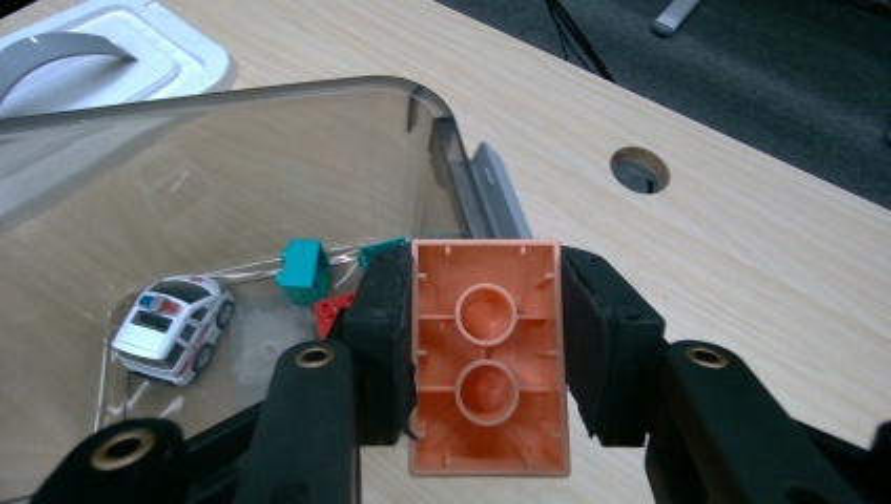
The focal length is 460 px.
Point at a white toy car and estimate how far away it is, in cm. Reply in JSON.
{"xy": [177, 320], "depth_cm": 24.6}
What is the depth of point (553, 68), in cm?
43.2
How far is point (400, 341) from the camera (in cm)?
7.6
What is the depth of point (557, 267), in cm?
9.3
